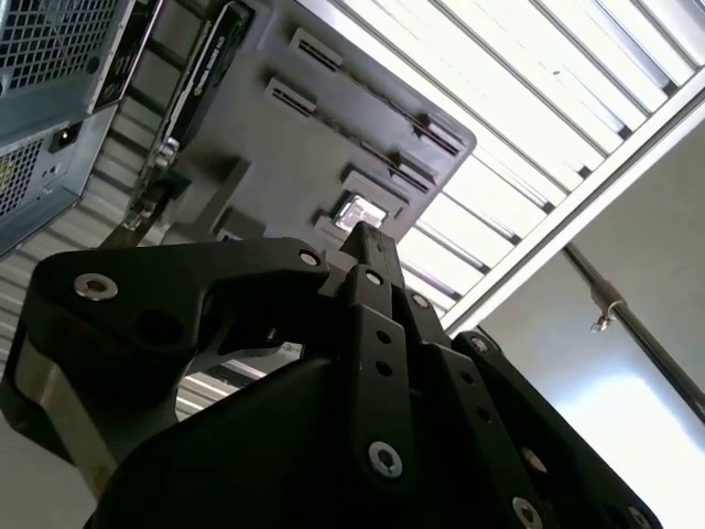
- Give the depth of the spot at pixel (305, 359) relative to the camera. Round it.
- around 9 cm
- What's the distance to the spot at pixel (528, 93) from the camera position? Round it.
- around 33 cm
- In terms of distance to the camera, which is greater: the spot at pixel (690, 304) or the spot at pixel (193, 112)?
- the spot at pixel (690, 304)
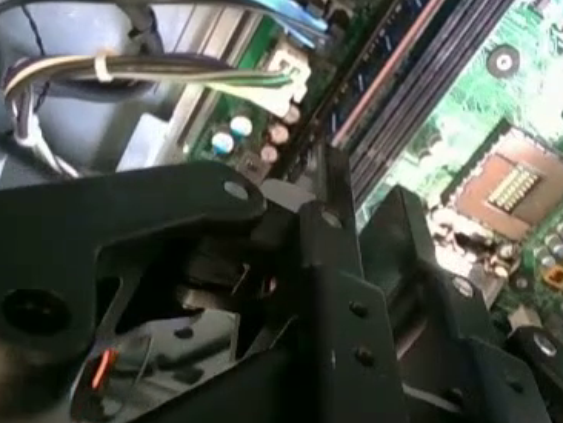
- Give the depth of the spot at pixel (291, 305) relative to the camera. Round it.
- around 10 cm
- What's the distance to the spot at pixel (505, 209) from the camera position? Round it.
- around 24 cm
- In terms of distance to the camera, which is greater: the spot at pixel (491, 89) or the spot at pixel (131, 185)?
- the spot at pixel (491, 89)
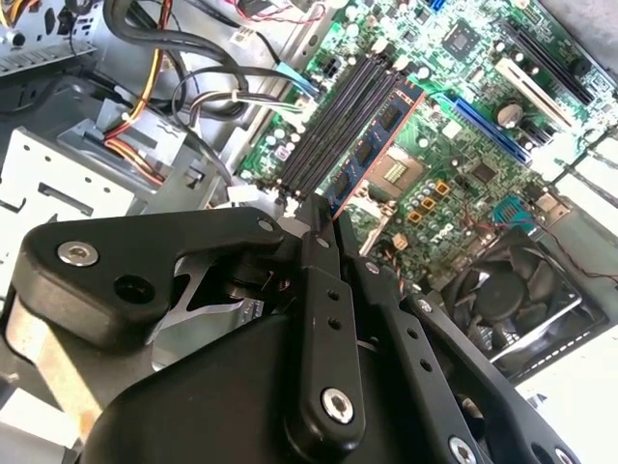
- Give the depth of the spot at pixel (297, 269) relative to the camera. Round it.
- around 10 cm
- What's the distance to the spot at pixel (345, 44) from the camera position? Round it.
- around 29 cm
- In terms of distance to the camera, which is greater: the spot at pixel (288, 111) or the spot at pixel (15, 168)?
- the spot at pixel (288, 111)
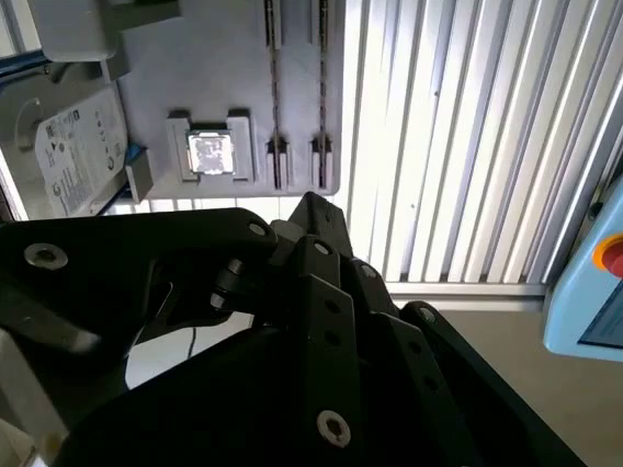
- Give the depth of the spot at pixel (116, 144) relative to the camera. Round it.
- around 32 cm
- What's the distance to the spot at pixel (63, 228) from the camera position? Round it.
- around 8 cm
